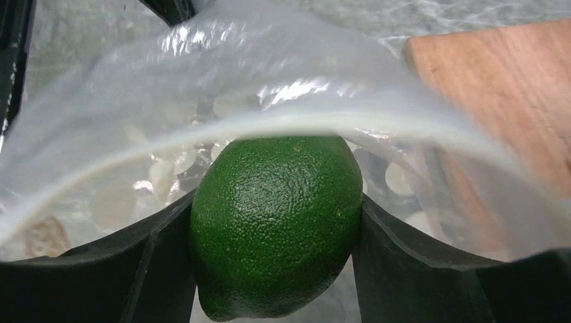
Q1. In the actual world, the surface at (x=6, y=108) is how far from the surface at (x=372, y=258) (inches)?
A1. About 14.3 in.

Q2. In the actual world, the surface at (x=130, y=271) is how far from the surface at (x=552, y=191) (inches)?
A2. About 11.6 in.

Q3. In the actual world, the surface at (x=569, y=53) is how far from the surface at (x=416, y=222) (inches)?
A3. About 8.7 in.

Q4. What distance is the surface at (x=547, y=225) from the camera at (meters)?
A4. Close to 0.227 m.

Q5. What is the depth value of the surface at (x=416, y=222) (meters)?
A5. Somewhere near 0.246 m.

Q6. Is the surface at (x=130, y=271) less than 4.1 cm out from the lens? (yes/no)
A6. No.

